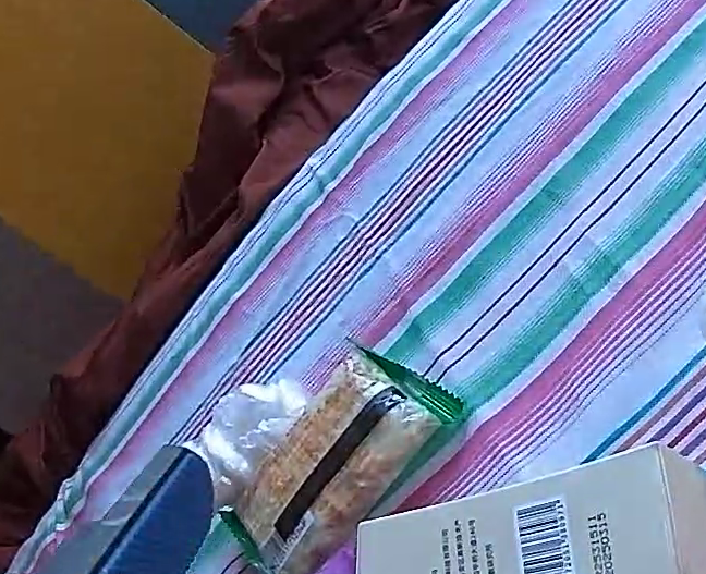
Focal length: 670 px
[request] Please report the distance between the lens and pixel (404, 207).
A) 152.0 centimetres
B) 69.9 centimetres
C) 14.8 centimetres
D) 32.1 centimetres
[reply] D
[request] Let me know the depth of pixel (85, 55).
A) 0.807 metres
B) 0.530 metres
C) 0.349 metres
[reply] A
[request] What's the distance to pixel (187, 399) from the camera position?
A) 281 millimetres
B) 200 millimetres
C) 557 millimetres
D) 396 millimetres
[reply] D
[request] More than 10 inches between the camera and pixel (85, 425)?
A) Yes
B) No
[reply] A
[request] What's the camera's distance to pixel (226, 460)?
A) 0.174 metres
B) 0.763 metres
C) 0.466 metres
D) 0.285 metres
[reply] D
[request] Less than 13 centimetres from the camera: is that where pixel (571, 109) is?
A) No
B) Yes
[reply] A
